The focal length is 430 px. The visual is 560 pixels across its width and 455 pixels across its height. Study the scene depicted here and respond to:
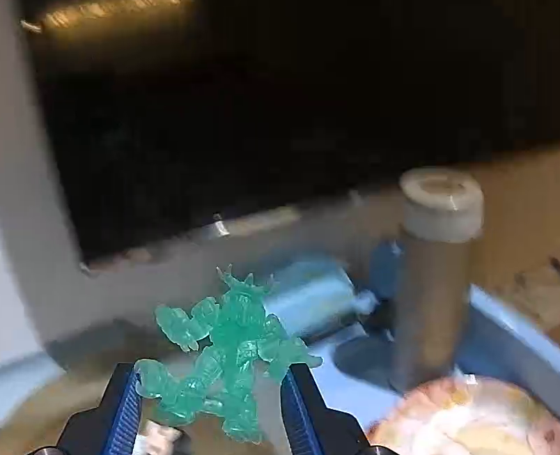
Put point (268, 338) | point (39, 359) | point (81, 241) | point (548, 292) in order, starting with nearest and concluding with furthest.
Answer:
point (268, 338) < point (81, 241) < point (39, 359) < point (548, 292)

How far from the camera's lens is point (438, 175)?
353 millimetres

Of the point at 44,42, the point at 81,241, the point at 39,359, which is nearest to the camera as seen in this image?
the point at 44,42

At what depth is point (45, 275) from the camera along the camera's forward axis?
464 millimetres

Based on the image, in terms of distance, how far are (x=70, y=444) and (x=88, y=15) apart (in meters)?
0.305

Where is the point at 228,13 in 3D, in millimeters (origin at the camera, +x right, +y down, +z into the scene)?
(-35, -175, 319)

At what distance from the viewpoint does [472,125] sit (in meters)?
0.482

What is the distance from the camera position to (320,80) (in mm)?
374

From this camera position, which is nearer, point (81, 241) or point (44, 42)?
point (44, 42)

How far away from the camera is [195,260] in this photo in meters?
0.513

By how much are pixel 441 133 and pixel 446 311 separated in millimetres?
211

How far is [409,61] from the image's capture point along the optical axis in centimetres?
40.7

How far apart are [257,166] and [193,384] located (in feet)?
0.881

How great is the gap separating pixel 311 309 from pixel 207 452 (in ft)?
0.651

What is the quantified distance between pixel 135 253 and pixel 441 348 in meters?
0.286

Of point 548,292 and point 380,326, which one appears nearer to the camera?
point 380,326

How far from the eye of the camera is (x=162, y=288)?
1.690ft

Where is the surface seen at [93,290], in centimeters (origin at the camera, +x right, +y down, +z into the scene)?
(-22.9, 7.8, 49.4)

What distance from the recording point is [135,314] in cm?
51.2

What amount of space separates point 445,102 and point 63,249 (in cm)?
47.5

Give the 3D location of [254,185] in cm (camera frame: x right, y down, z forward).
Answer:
(-2.2, -3.7, 38.3)

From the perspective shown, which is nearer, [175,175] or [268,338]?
[268,338]

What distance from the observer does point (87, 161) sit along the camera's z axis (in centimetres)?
31.3
